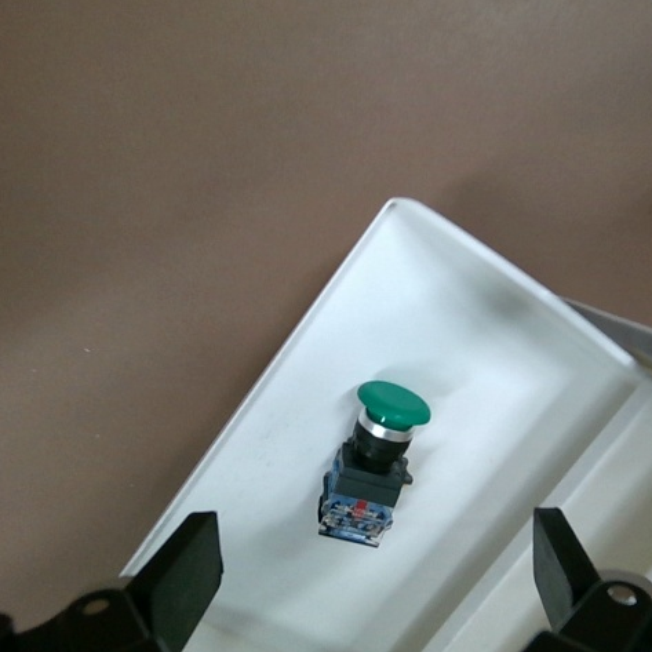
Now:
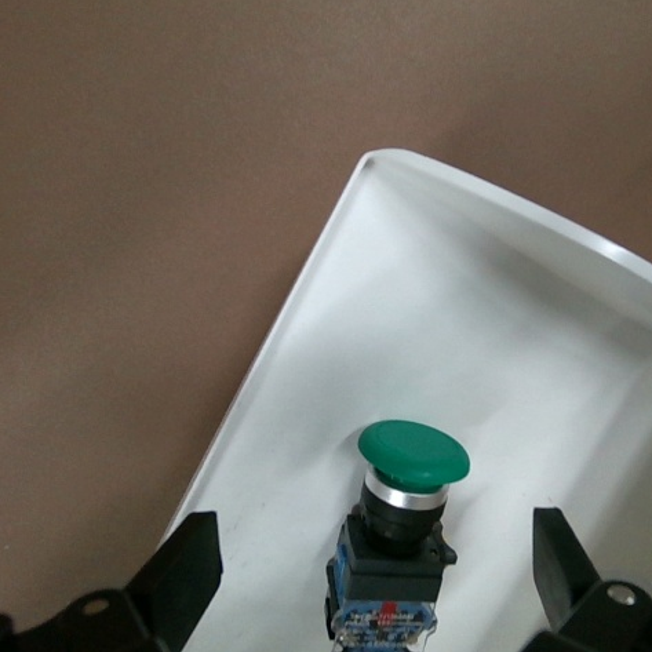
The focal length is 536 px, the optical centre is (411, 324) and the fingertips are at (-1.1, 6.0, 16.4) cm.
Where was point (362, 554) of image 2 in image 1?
[349, 465]
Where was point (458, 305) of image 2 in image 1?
[444, 311]
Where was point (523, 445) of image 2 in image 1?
[476, 417]
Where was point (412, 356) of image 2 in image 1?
[404, 340]
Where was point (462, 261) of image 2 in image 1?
[451, 282]
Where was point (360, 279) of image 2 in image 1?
[376, 283]
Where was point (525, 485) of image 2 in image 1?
[474, 446]
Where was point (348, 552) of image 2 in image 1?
[339, 464]
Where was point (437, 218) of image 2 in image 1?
[437, 249]
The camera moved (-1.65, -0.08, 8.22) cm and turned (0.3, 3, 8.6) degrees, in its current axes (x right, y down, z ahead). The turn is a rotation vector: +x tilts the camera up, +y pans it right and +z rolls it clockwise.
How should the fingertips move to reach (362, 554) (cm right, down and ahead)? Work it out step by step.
In image 1: (349, 465)
Lens distortion: small
Corrected for the turn = (349, 465) rotated by (-0.3, -3, -8.6) degrees = (343, 479)
Shift in y = 479 − 554 = -75 px
Pixels from centre = 479 − 324 = 155 px
Depth = (focal length × move down − pixels from centre × move ahead) ÷ shift = (536 × (-0.08) − 155 × 8.22) ÷ (-75) = (-42.88 − 1274.1) ÷ (-75) = -1316.98 ÷ (-75) = 17.6 cm
Right of the camera = (x − centre x) × depth ÷ focal length = (362 − 411) × 17.6 ÷ 536 = -1.6 cm
Down from the camera = (y − centre y) × depth ÷ focal length = (554 − 324) × 17.6 ÷ 536 = 7.6 cm
Offset = (right, down, depth) − fingertips = (-1.6, 7.6, 17.6) − (-1.1, 6.0, 16.4) = (-0.5, 1.6, 1.2) cm
Is that point where the fingertips would close? maybe
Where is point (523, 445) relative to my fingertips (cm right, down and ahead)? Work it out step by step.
In image 1: (476, 417)
Lens distortion: small
Corrected for the turn = (476, 417) rotated by (-0.3, -3, -8.6) degrees = (461, 411)
Shift in x = 461 − 523 = -62 px
Pixels from centre = 461 − 411 = 50 px
Depth = (focal length × move right − pixels from centre × move ahead) ÷ shift = (536 × (-1.65) − 50 × 8.22) ÷ (-62) = (-884.4 − 411) ÷ (-62) = -1295.4 ÷ (-62) = 20.9 cm
Right of the camera = (x − centre x) × depth ÷ focal length = (523 − 411) × 20.9 ÷ 536 = 4.4 cm
Down from the camera = (y − centre y) × depth ÷ focal length = (445 − 324) × 20.9 ÷ 536 = 4.7 cm
Offset = (right, down, depth) − fingertips = (4.4, 4.7, 20.9) − (-1.1, 6.0, 16.4) = (5.5, -1.3, 4.5) cm
Is that point where the fingertips would close? no
